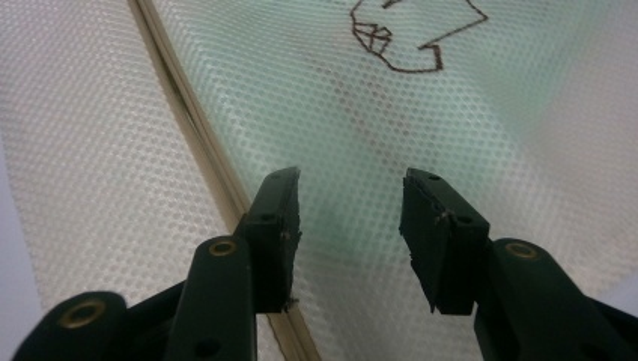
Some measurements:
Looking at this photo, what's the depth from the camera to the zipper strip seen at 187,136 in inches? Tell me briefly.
Depth: 6.2 in.

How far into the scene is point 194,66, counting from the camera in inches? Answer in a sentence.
It's roughly 6.5 in from the lens.

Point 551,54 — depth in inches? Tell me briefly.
About 6.7 in.

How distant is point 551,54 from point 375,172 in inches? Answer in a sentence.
I'd say 4.6 in.

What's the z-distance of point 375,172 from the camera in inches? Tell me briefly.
5.8 in from the camera.

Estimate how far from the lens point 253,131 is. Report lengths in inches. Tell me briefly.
Roughly 5.9 in.

